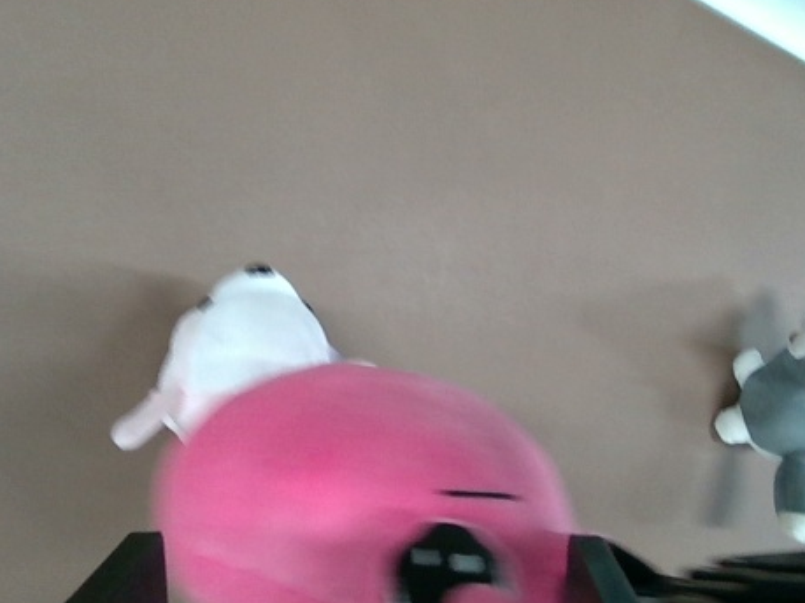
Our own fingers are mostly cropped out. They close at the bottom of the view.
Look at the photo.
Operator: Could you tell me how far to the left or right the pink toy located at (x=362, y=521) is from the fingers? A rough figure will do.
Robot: Around 1 millimetre to the left.
